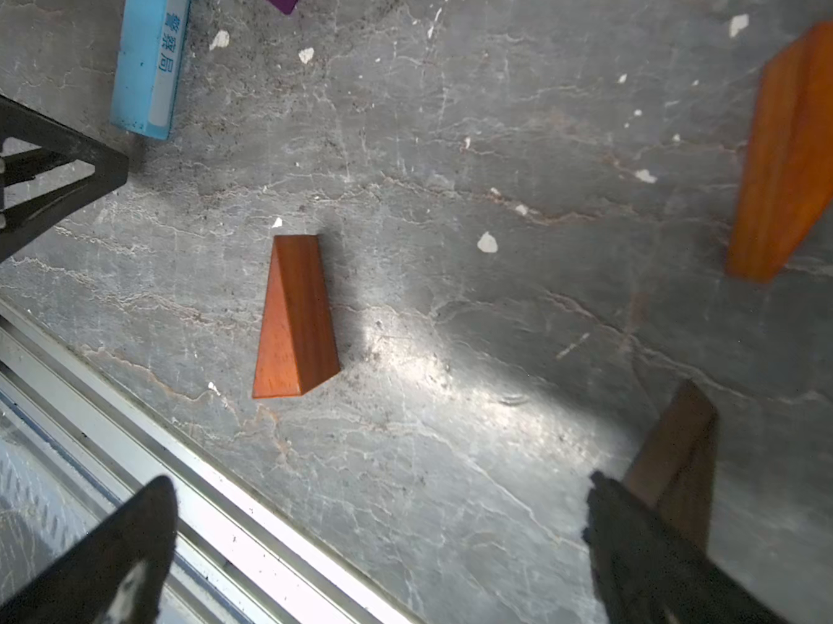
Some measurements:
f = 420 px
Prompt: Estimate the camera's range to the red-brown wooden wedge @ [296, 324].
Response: Around 164 mm.

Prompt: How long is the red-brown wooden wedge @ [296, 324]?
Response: About 64 mm, I think.

